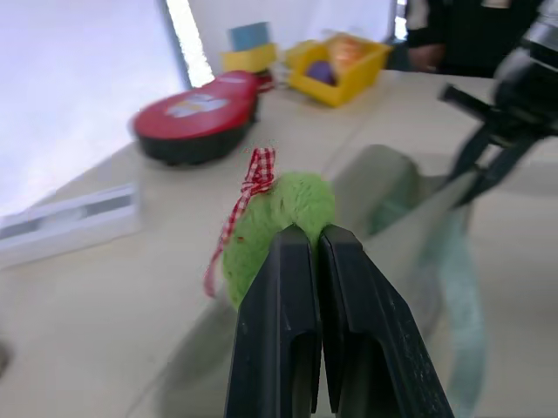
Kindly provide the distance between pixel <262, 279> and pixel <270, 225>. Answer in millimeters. I get 36 mm.
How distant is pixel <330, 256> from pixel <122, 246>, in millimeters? Roughly 409 mm.
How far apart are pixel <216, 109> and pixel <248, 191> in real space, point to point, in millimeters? Estimated: 460 mm.
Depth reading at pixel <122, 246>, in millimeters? Its depth is about 428 mm.
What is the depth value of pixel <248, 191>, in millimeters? Maybe 119 mm.
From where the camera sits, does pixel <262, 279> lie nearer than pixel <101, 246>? Yes
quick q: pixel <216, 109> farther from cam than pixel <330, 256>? Yes
